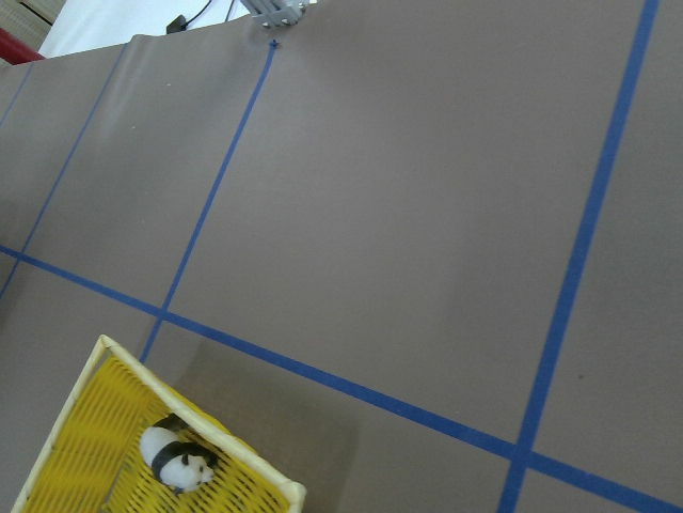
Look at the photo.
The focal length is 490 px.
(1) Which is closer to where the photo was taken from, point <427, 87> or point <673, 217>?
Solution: Point <673, 217>
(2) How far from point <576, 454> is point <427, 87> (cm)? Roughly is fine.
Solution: 32 cm
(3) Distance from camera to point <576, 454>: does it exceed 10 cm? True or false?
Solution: True
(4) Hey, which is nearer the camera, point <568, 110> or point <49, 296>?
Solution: Point <568, 110>
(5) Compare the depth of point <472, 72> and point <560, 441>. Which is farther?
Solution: Point <472, 72>
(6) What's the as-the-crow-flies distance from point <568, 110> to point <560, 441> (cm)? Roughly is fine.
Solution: 23 cm
